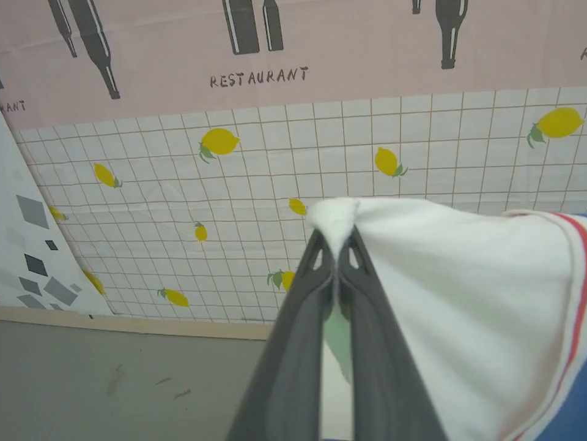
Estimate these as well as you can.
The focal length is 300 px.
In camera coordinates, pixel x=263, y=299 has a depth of 0.683 m.
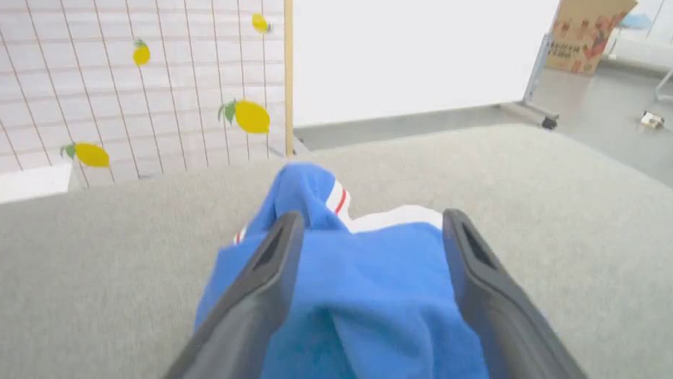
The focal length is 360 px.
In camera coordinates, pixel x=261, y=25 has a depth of 0.681 m.
